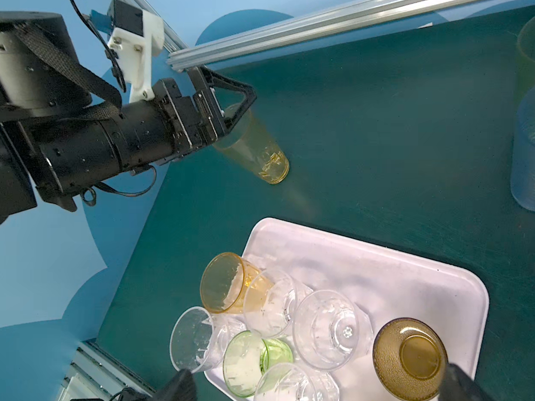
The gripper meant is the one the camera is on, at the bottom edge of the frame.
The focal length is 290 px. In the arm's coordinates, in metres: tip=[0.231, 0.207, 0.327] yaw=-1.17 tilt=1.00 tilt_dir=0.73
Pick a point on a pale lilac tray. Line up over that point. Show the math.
Pale lilac tray: at (409, 266)
Spot straight below the gripper: (426, 370)
Error right in the image ≈ 0.000 m
Error up in the image ≈ 0.122 m
Image right, in the arm's axes = (cos(yaw), sin(yaw)) = (cos(-1.17), sin(-1.17)) = (0.390, -0.921)
Image up, in the arm's axes = (-sin(yaw), cos(yaw)) = (0.921, 0.390)
Move = error right · image right + error up · image up = 0.000 · (0.390, -0.921) + 0.122 · (0.921, 0.390) = (0.112, 0.048) m
Goal = tip + move = (0.231, 0.207) + (0.112, 0.048) = (0.343, 0.255) m
Length of the move = √(0.112² + 0.048²) = 0.122 m
Lined up to begin with (within 0.02 m)? 0.122 ≥ 0.02, so no
